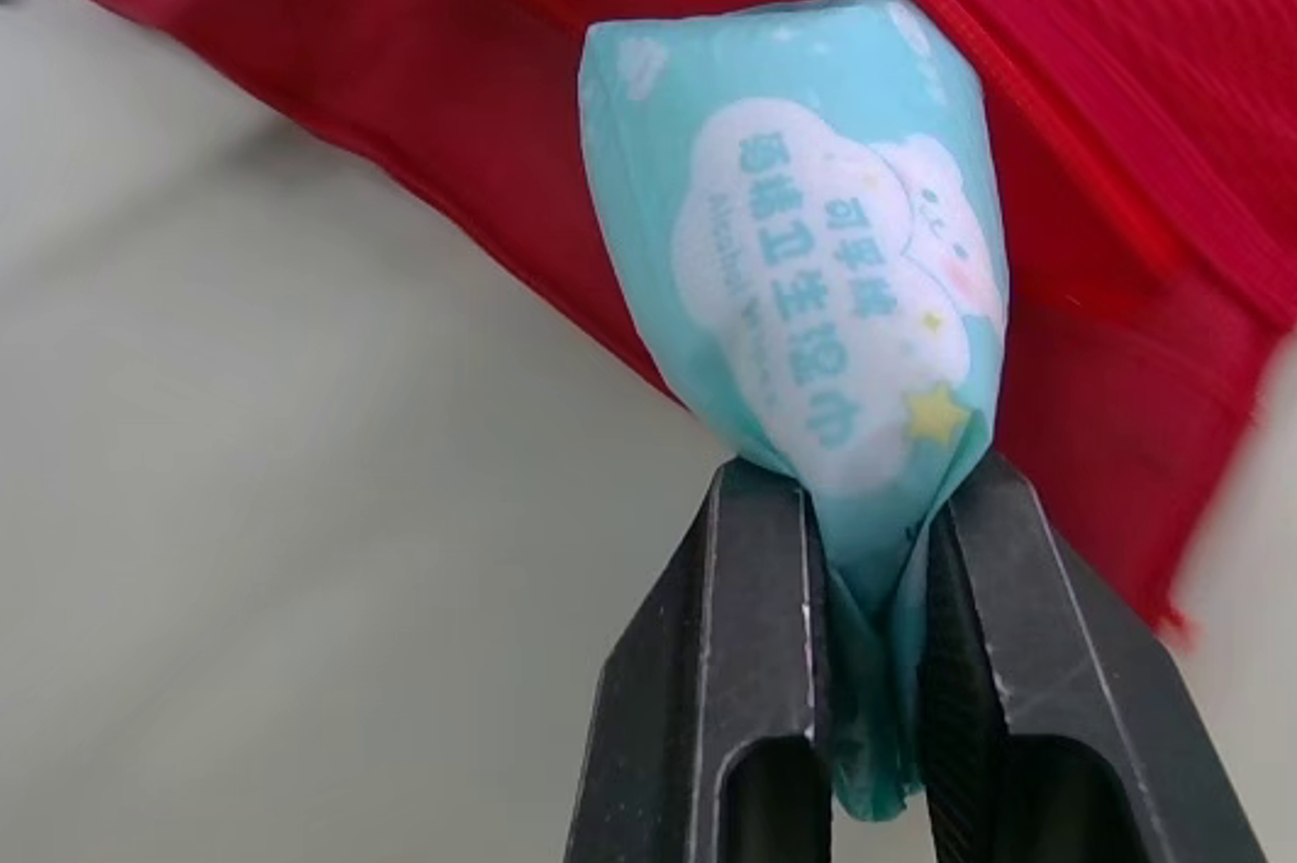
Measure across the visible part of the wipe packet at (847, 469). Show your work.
Actual span: about 7.2 cm
Opposite edges: (760, 8), (910, 794)
Span in pixels = sqrt((910 - 760)^2 + (794 - 8)^2) = 800 px
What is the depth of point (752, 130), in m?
0.080
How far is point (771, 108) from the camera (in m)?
0.082
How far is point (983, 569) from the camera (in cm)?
6.6
